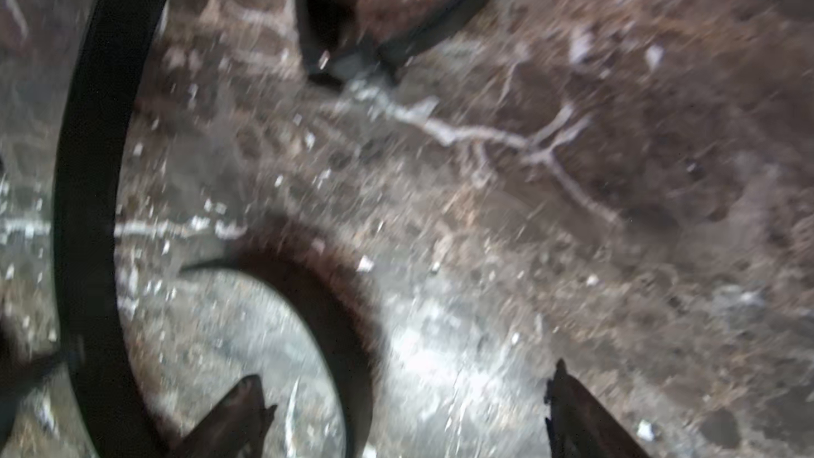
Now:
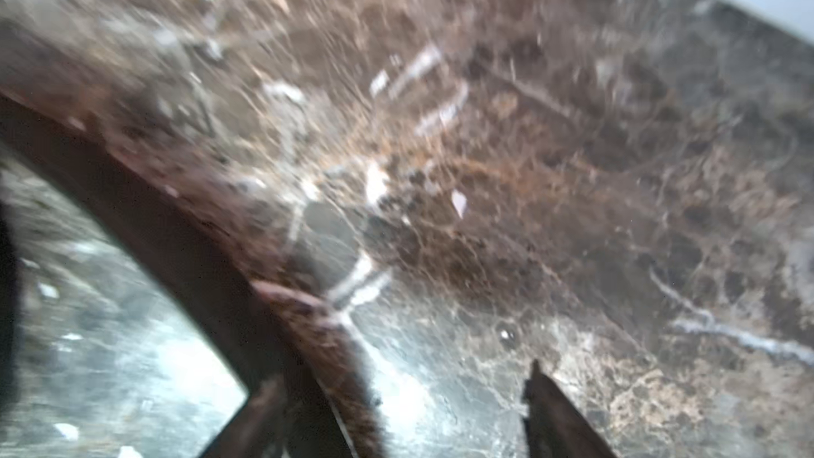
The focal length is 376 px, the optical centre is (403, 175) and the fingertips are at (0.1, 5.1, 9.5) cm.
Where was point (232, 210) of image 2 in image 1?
[457, 71]
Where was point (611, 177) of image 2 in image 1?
[803, 26]
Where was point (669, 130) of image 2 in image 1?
out of view
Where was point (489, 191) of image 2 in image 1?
[682, 45]
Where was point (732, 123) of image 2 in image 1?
out of view
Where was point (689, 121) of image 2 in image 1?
out of view
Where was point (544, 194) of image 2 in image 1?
[734, 45]
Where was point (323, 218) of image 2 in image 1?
[532, 75]
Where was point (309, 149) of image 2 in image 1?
[523, 20]
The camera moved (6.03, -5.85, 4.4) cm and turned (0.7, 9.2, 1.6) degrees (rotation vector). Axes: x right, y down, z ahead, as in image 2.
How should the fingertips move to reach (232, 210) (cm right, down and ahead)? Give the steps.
In image 1: (457, 71)
Lens distortion: small
With the camera's turn undone = (457, 71) rotated by (-0.7, -9.2, -1.6) degrees = (393, 76)
Disparity in x = 393 - 232 = 161 px
Pixels from centre = 393 - 403 = -10 px
Depth = (focal length * move right - pixels from centre * move ahead) / disparity = (376 * 6.03 - (-10) * 4.4) / 161 = (2267.28 - (-44)) / 161 = 2311.28 / 161 = 14.4 cm
Right of the camera = (x - centre x) * depth / focal length = (232 - 403) * 14.4 / 376 = -6.5 cm
Down from the camera = (y - centre y) * depth / focal length = (210 - 175) * 14.4 / 376 = 1.3 cm
From the fingertips = (right, down, depth) - fingertips = (-6.5, 1.3, 14.4) - (0.1, 5.1, 9.5) = (-6.6, -3.8, 4.9) cm
Between the fingers? no
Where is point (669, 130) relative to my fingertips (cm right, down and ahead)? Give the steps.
In image 1: out of view, so can't triangulate
Depth ≈ 12.9 cm
Right of the camera = (x - centre x) * depth / focal length = (669 - 403) * 12.9 / 376 = 9.1 cm
Down from the camera = (y - centre y) * depth / focal length = (130 - 175) * 12.9 / 376 = -1.5 cm
From the fingertips = (right, down, depth) - fingertips = (9.1, -1.5, 12.9) - (0.1, 5.1, 9.5) = (9.0, -6.6, 3.4) cm
Between the fingers? no
